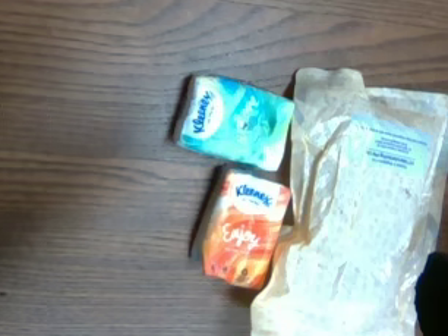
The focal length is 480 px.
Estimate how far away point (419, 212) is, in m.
0.355
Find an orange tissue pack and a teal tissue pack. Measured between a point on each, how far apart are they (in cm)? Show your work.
Orange tissue pack: pixel (240, 225), depth ~ 33.2 cm
Teal tissue pack: pixel (234, 119), depth ~ 32.8 cm
Gap across the image ~ 7.4 cm
Depth gap = 33.2 - 32.8 = 0.4 cm
Distance = sqrt(gap across the image**2 + depth gap**2) = sqrt(7.4**2 + 0.4**2) = 7.4 cm
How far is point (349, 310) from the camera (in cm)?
34.5
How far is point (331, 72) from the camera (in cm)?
36.4
